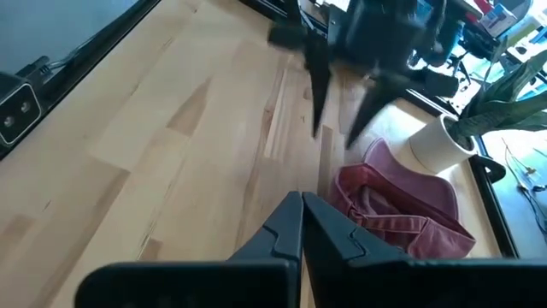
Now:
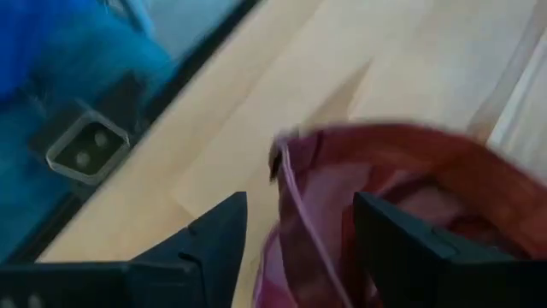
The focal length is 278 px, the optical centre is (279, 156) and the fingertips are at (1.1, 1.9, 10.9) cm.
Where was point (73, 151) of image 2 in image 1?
[7, 112]
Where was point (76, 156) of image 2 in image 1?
[7, 118]
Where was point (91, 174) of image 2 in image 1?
[10, 138]
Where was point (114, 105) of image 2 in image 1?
[36, 83]
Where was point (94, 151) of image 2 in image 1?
[19, 115]
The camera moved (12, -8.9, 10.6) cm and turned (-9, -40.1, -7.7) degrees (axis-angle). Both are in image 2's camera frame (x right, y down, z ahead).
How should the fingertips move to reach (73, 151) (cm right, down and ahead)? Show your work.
In image 1: (7, 112)
Lens distortion: small
Without the rotation = (7, 112) rotated by (9, 40.1, 7.7) degrees = (262, 68)
Shift in x = 262 − 73 = 189 px
Pixels from centre = 262 − 279 = -17 px
Depth = (focal length × move right − pixels from centre × move ahead) / shift = (278 × 12 − (-17) × 10.6) / 189 = (3336 − (-180.2)) / 189 = 3516.2 / 189 = 18.6 cm
Right of the camera ≈ -14.0 cm
Down from the camera ≈ -0.4 cm
From the fingertips = (right, down, depth) − fingertips = (-14.0, -0.4, 18.6) − (1.1, 1.9, 10.9) = (-15.1, -2.3, 7.7) cm
Between the fingers? no
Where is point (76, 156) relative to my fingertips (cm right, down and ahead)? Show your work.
In image 1: (7, 118)
Lens distortion: small
Without the rotation = (7, 118) rotated by (9, 40.1, 7.7) degrees = (262, 72)
Shift in x = 262 − 76 = 186 px
Pixels from centre = 262 − 279 = -17 px
Depth = (focal length × move right − pixels from centre × move ahead) / shift = (278 × 12 − (-17) × 10.6) / 186 = (3336 − (-180.2)) / 186 = 3516.2 / 186 = 18.9 cm
Right of the camera ≈ -14.0 cm
Down from the camera ≈ 0.1 cm
From the fingertips = (right, down, depth) − fingertips = (-14.0, 0.1, 18.9) − (1.1, 1.9, 10.9) = (-15.1, -1.8, 8.0) cm
Between the fingers? no
